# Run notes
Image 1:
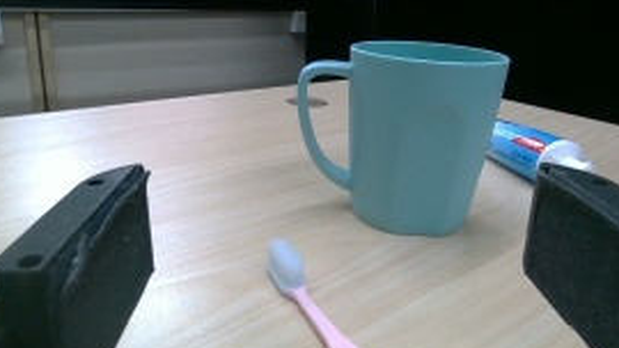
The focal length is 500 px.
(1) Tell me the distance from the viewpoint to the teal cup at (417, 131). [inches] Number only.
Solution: 10.2
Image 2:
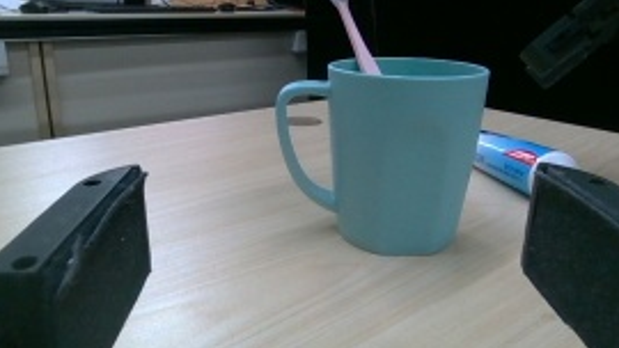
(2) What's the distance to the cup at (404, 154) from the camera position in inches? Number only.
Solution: 10.0
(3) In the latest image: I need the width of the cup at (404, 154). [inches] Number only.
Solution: 4.2
